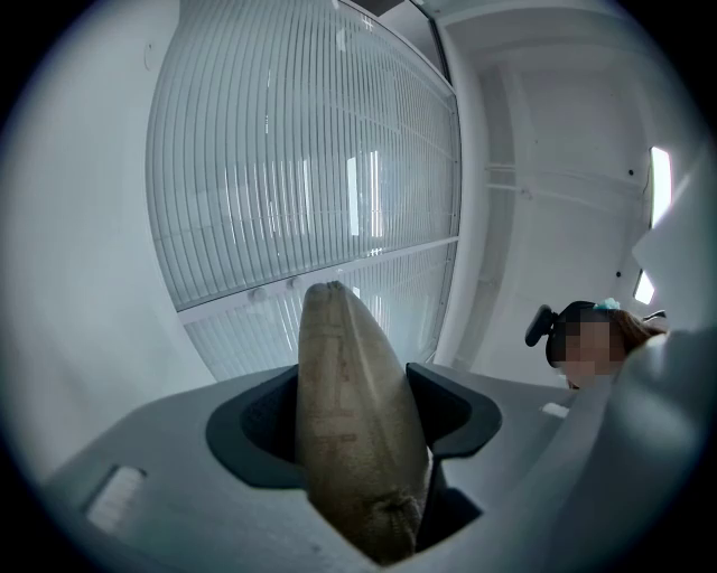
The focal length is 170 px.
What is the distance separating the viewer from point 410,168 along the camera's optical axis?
2.128ft

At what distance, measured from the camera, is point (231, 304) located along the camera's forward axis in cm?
33.2

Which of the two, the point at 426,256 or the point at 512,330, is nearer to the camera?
the point at 426,256

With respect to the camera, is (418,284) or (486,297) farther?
(486,297)

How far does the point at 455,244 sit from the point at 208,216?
138.1 cm

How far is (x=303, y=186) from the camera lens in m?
0.388

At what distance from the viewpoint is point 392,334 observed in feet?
3.009

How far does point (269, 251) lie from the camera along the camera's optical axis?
380 millimetres

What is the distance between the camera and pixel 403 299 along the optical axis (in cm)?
89.4

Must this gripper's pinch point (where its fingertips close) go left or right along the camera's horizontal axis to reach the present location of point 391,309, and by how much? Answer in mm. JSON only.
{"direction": "right", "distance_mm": 161}

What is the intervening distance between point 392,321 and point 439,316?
770 millimetres

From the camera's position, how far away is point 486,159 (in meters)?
1.390

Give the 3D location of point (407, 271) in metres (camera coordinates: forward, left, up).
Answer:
(0.838, -0.250, 0.060)

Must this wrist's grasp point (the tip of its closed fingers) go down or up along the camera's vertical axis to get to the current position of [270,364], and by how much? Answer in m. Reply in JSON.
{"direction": "down", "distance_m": 0.194}

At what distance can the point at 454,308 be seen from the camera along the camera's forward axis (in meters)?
1.501

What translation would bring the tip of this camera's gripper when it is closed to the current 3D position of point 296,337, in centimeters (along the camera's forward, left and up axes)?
(38.7, 19.9, -11.6)

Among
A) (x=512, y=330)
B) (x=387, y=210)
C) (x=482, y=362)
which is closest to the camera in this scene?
(x=387, y=210)

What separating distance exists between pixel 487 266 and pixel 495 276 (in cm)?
16.6

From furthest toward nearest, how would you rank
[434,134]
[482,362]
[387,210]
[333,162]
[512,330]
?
[482,362]
[512,330]
[434,134]
[387,210]
[333,162]

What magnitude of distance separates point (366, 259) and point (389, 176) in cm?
33.3

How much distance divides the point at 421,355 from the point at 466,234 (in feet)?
3.647

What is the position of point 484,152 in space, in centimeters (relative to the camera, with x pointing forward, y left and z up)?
(130.2, -136.9, 141.5)

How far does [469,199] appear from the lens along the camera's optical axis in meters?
1.106

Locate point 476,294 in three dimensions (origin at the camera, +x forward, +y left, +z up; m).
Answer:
(2.069, -1.646, -0.163)

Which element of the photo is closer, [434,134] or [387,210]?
[387,210]

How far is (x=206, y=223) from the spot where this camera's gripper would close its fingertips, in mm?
399

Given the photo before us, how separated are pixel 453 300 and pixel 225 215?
5.244 ft
